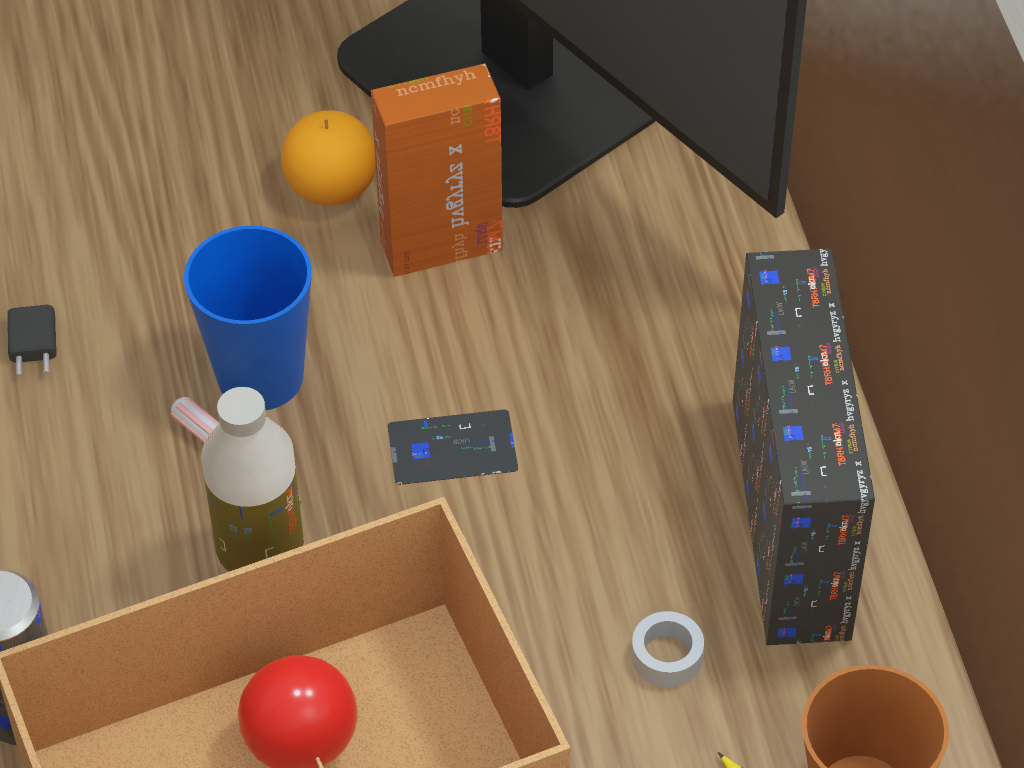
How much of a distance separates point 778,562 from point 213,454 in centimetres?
36.7

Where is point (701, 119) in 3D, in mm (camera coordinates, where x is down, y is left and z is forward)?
(-184, -132, 1992)

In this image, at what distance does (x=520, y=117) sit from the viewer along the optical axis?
85.56 inches

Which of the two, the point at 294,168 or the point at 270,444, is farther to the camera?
the point at 294,168

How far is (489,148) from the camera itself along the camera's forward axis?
2013 mm

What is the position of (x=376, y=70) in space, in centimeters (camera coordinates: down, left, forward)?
(-24.1, 10.4, 220.4)

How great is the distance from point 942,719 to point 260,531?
456 millimetres

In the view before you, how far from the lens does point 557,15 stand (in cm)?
207.0

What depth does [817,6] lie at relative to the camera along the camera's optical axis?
251.6cm

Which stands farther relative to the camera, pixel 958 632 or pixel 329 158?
pixel 958 632

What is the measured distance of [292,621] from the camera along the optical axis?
1.86m

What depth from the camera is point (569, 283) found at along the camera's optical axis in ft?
6.85

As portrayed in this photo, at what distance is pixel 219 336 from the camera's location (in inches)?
76.46

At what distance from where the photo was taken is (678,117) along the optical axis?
6.610 ft

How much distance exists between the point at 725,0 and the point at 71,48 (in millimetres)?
597

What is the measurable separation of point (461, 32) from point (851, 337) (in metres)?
0.56

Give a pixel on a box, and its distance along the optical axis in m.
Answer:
[801,447], 1.793 m

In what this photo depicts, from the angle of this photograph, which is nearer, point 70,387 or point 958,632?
point 70,387

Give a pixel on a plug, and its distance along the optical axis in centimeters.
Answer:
(31,335), 204.1 centimeters
